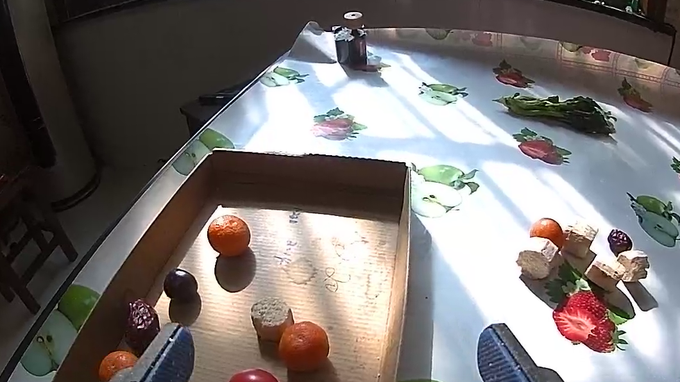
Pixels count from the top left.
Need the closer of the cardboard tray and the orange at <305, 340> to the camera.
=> the orange
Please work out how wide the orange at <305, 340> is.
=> approximately 0.030 m
